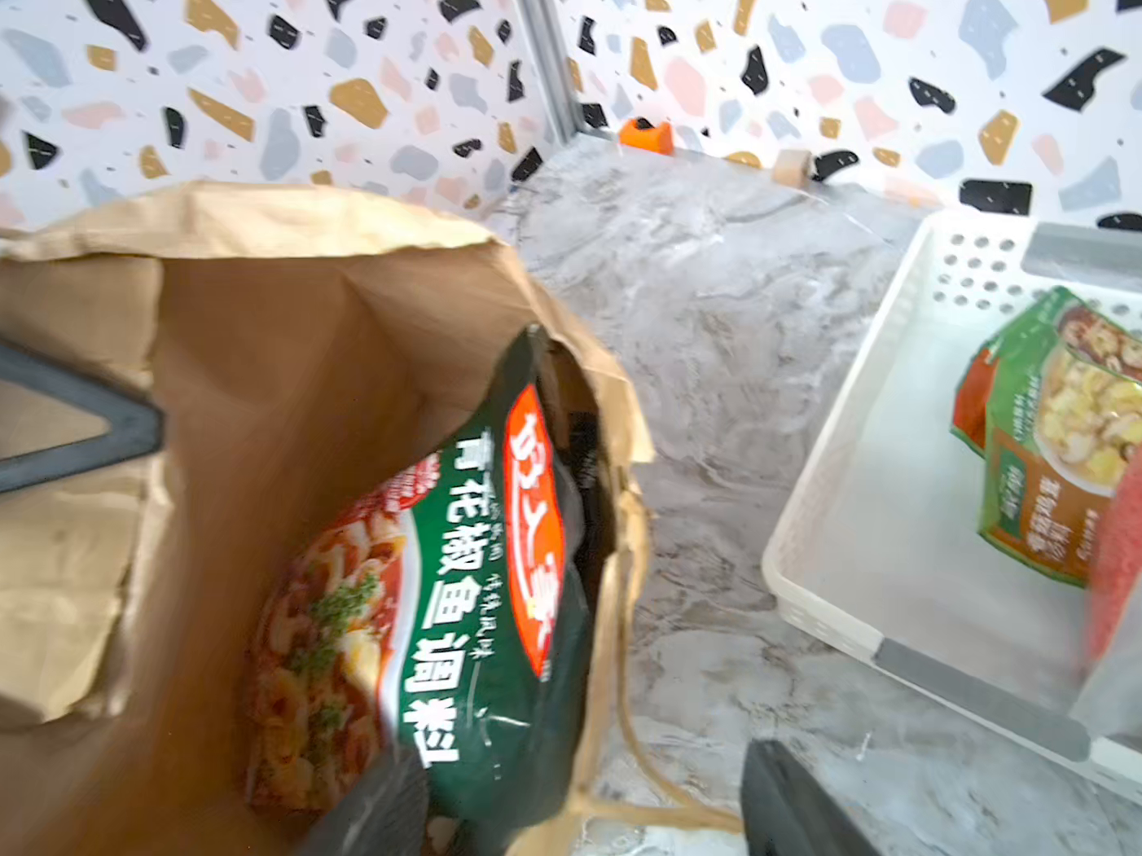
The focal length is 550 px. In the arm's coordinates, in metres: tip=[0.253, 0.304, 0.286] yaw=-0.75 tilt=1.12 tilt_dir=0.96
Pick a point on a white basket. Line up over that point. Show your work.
White basket: at (885, 574)
Going straight down, the gripper lands at: (722, 853)
Gap right in the image ≈ 0.123 m
Gap up in the image ≈ 0.138 m
Image right, in the arm's axes = (cos(yaw), sin(yaw)) = (cos(-0.75), sin(-0.75)) = (0.732, -0.682)
Image up, in the arm's axes = (-sin(yaw), cos(yaw)) = (0.682, 0.732)
Move = gap right × image right + gap up × image up = 0.123 × (0.732, -0.682) + 0.138 × (0.682, 0.732) = (0.184, 0.017) m
Target = tip + move = (0.253, 0.304) + (0.184, 0.017) = (0.437, 0.321) m
Distance to move = √(0.184² + 0.017²) = 0.185 m
Already lined up (within 0.02 m)? 0.185 ≥ 0.02, so no
